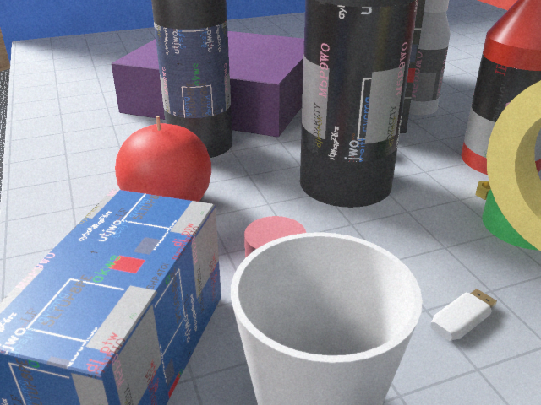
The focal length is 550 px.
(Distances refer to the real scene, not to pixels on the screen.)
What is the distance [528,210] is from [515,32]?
0.168 meters

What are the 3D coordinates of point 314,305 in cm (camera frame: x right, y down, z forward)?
(2.2, 5.1, 27.2)

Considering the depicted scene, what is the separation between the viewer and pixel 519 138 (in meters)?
0.299

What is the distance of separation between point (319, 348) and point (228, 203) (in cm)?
17.4

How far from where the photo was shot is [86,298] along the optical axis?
0.781 ft

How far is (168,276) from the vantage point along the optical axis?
9.93 inches

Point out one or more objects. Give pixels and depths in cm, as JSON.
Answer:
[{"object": "plug", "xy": [462, 315], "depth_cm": 31.4}, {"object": "cup", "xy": [324, 317], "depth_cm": 27.5}, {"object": "bottle", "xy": [430, 58], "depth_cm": 53.8}]

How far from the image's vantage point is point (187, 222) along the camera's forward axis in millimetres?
286

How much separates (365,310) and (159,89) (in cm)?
36.1

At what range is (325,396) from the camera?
0.686ft

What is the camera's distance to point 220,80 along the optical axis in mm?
462

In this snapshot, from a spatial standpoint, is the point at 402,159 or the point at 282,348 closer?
the point at 282,348

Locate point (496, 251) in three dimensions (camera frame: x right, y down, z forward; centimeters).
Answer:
(15.6, 3.3, 37.8)

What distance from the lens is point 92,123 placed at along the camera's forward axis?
0.554 meters

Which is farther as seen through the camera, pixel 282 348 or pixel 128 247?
pixel 128 247

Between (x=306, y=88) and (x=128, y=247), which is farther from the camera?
(x=306, y=88)

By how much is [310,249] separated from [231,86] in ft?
0.962

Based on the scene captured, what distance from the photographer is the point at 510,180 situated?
312 mm
